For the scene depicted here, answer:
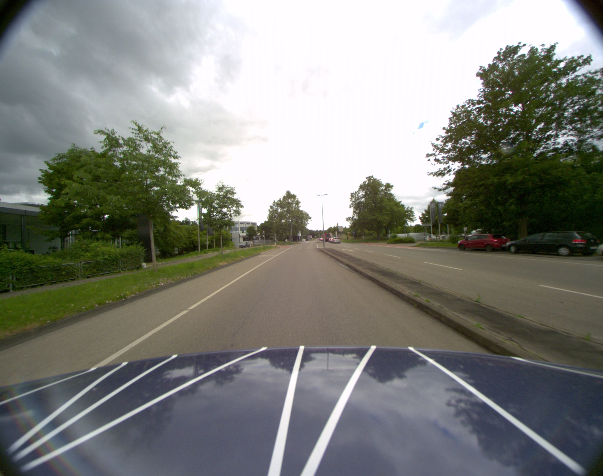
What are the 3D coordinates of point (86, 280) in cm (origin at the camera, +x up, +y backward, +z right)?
(-216, -1150, -1174)

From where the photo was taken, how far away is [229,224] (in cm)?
1761

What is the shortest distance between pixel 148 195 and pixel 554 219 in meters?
35.5

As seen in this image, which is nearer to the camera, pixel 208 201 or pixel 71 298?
pixel 71 298

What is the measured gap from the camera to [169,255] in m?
29.2

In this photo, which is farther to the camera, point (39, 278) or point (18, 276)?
point (39, 278)

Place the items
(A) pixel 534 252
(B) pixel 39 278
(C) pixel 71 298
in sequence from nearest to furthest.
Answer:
(C) pixel 71 298, (B) pixel 39 278, (A) pixel 534 252

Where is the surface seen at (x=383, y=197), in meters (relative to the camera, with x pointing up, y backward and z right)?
(10.23, -51.04, 19.56)

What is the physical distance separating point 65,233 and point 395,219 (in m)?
56.9

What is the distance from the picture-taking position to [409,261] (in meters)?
14.3

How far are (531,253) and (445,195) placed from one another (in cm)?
978

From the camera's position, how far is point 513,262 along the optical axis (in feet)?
39.4

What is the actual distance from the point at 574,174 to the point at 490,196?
7.23m

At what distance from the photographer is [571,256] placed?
1325cm

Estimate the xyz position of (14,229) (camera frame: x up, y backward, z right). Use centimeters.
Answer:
(116, -2179, -2969)

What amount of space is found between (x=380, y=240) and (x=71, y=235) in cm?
5521

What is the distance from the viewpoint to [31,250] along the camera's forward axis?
21.5 m

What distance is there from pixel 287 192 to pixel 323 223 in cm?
4156

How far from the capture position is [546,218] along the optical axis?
72.0 ft

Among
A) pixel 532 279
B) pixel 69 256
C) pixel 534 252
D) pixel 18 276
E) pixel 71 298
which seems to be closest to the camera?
pixel 71 298

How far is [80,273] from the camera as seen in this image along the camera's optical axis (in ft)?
37.1

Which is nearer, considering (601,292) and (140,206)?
(601,292)

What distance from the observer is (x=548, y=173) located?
14364 millimetres
